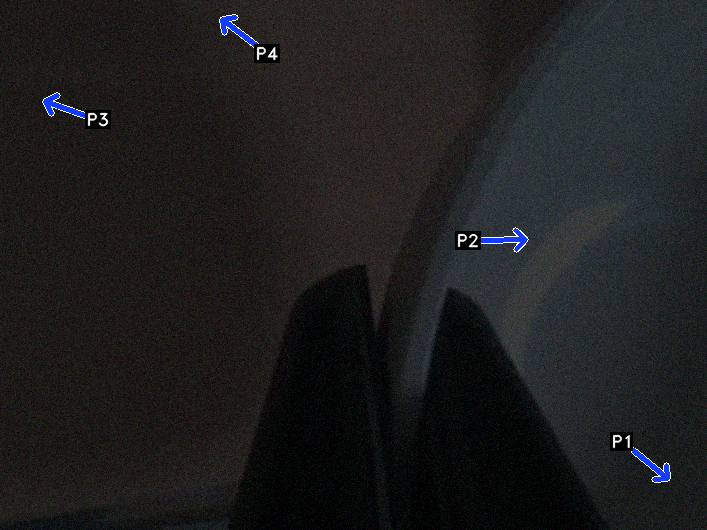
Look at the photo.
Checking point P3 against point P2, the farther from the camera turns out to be point P3.
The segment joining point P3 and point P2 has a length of 0.11 m.
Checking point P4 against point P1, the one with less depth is point P1.
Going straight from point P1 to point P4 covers 0.15 m.
